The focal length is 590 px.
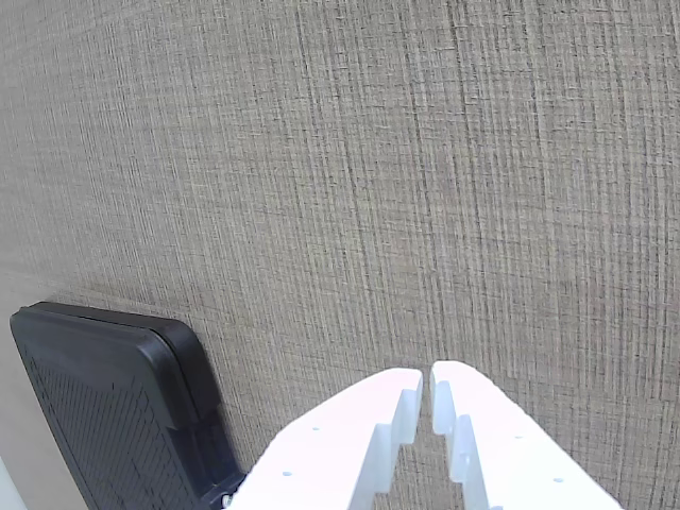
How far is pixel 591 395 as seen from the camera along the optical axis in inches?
4.54

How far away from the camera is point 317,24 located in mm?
118

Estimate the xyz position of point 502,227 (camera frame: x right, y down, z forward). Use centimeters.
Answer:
(2.3, -0.5, 11.2)

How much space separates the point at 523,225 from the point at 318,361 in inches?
2.59

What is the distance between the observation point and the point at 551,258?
0.357ft

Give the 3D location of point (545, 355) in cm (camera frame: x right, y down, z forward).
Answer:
(3.4, 2.2, 11.7)

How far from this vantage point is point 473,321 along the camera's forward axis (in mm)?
123

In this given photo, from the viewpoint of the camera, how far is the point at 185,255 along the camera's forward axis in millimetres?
156

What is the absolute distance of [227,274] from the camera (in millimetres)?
151

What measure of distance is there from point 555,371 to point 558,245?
29 mm

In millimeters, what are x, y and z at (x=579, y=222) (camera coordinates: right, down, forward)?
(37, -6, 105)

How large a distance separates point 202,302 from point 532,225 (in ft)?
0.315

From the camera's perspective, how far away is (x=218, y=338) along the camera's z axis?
160mm

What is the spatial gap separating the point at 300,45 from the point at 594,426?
0.107 meters

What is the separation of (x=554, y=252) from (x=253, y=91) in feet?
0.248

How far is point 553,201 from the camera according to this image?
0.105 metres

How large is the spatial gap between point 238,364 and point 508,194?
0.093m

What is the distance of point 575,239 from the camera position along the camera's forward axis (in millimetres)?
106
